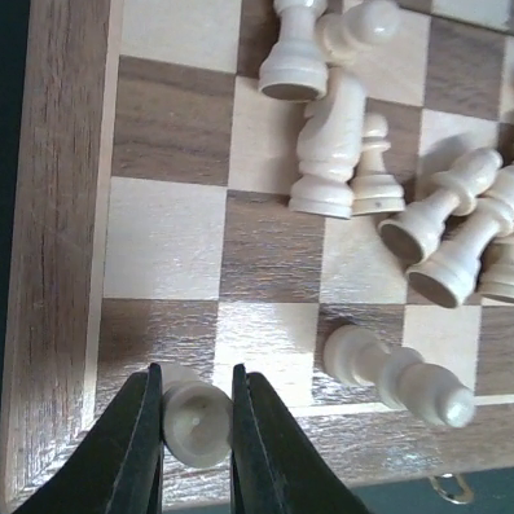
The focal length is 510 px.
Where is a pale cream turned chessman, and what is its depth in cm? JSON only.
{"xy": [411, 233], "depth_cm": 13.6}
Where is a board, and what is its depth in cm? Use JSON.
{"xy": [161, 249], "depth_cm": 12.9}
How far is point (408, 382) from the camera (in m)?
0.117
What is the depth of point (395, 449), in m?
0.155
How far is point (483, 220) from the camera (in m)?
0.147
